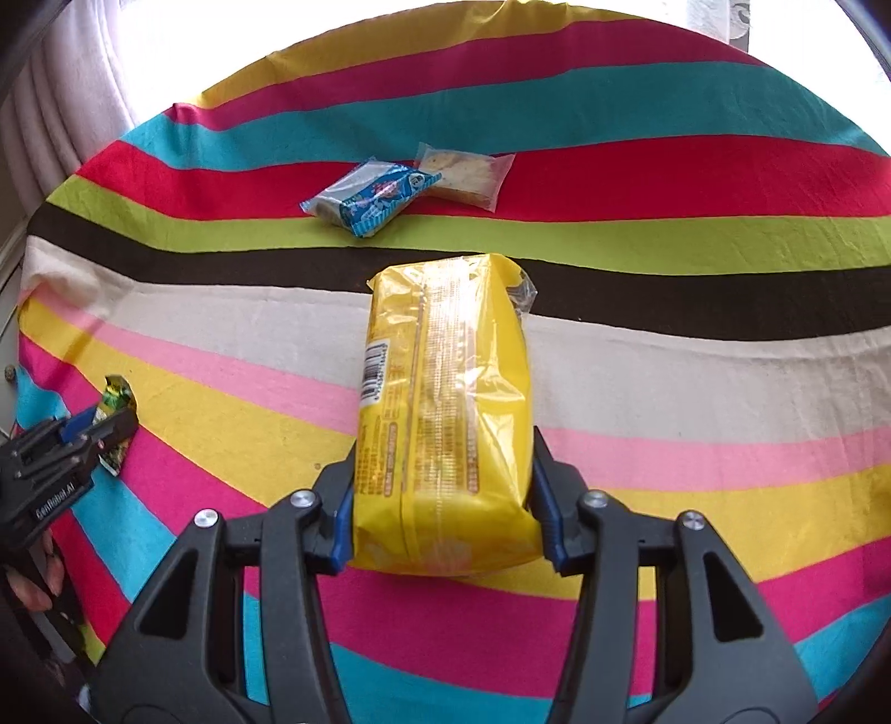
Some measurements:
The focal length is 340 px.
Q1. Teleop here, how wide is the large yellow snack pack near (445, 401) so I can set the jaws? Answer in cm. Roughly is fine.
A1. Roughly 5cm

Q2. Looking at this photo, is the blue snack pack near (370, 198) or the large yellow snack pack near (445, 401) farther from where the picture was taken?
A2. The blue snack pack

